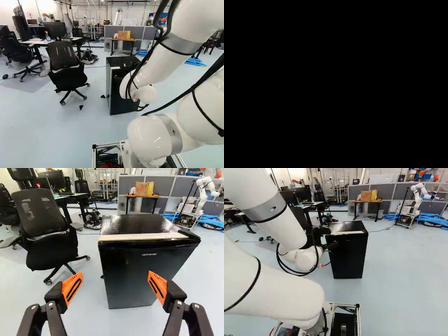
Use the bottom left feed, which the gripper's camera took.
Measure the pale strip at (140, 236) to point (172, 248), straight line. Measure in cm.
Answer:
~15.7 centimetres
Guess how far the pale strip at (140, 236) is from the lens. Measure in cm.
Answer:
~39.2 centimetres
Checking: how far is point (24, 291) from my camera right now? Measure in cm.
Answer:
~102.8 centimetres
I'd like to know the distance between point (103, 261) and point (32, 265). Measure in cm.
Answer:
~74.4 centimetres
